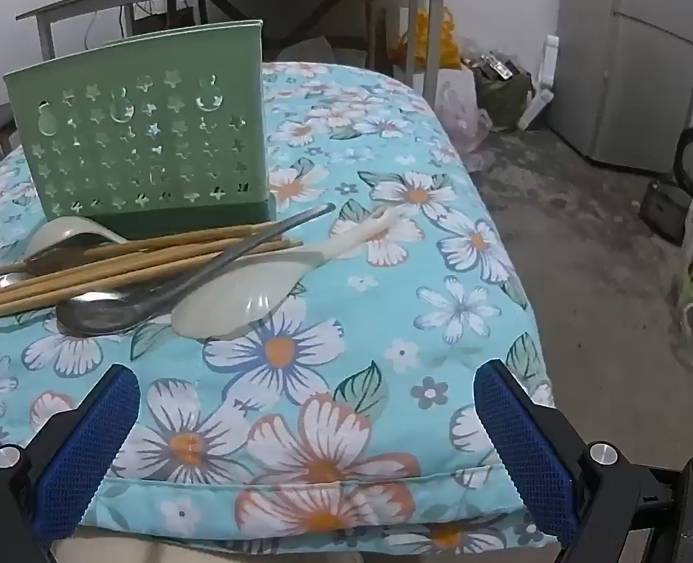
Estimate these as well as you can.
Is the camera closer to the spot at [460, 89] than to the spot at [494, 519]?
no

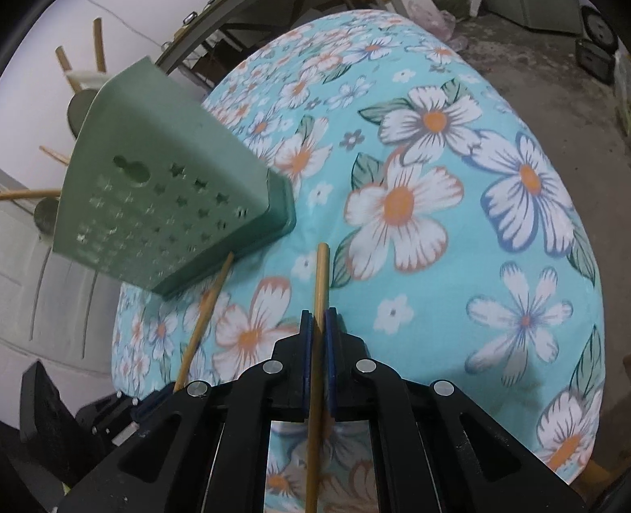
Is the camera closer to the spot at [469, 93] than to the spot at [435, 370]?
no

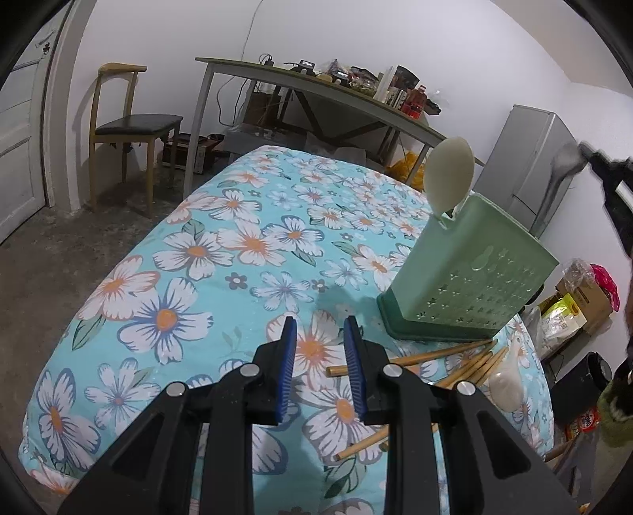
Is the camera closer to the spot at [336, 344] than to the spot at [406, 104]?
yes

